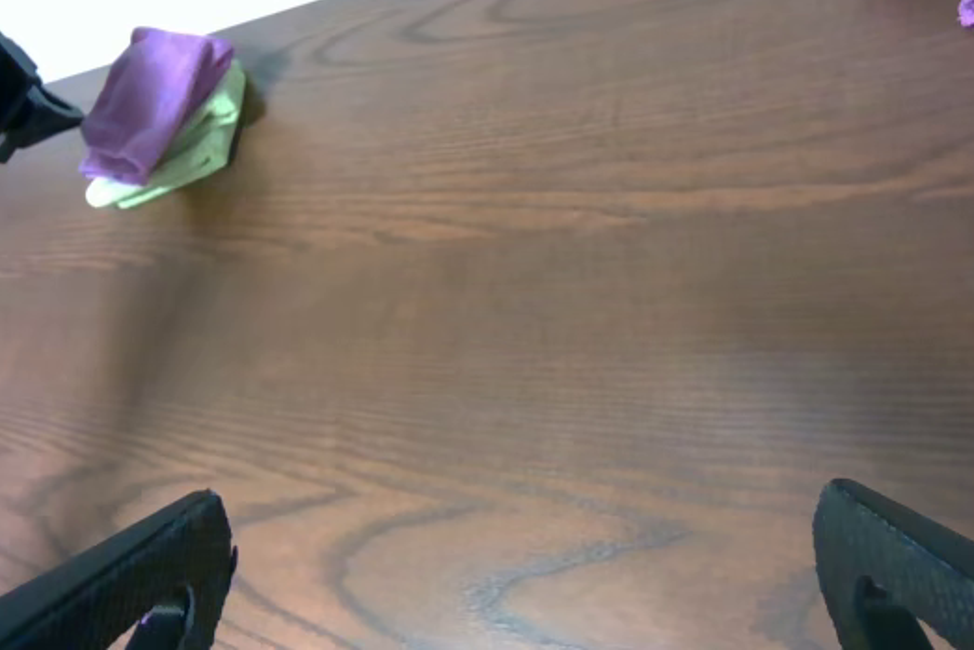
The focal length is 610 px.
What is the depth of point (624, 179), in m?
0.394
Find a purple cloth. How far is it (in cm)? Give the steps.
Position in the image: (168, 71)
Endpoints: (101, 176), (190, 35)
Size in pixels = √((190 − 101)² + (176 − 35)²) = 167 px
Physical size ≈ 15.3 cm
Distance from the camera = focal length × physical size / size in pixels = 610 × 15.3 / 167 = 55.9 cm
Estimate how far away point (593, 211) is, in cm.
39.2
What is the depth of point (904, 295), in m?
0.295
